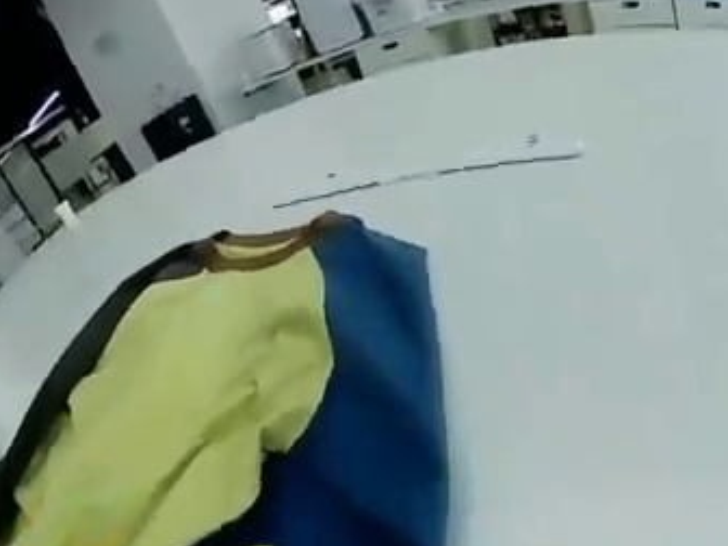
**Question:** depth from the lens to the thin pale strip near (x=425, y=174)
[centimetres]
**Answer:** It's 37.2 centimetres away.

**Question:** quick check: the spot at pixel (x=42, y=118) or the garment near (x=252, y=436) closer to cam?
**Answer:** The garment near (x=252, y=436) is closest.

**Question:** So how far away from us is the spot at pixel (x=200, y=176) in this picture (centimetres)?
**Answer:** It's about 78.0 centimetres away.

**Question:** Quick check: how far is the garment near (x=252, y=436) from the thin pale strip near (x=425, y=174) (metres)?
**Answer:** ~0.264 metres

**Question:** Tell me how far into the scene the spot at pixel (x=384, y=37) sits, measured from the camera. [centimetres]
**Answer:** It's 200.9 centimetres away.

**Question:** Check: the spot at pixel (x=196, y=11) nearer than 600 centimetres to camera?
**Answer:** Yes

